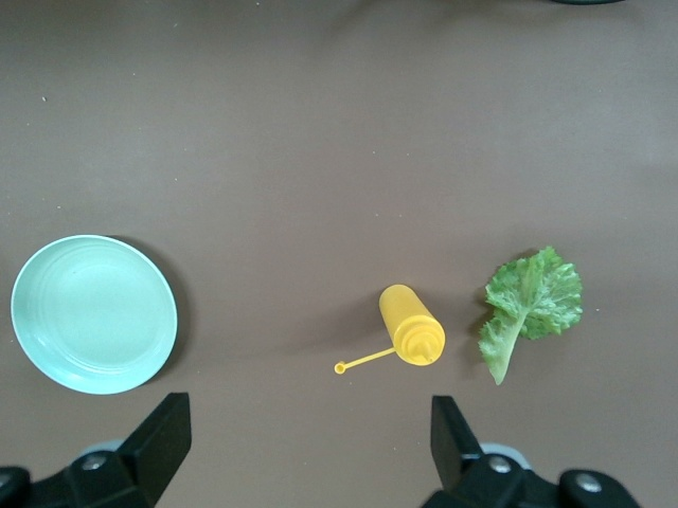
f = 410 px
Suppose the yellow squeeze bottle near (412, 325) gets packed so it sits right over the green lettuce leaf. In the photo, does the yellow squeeze bottle near (412, 325) move left or right?
Right.

Turn this photo 90° to the right: does the yellow squeeze bottle near (412, 325) end up below or above the green lettuce leaf?
Above.

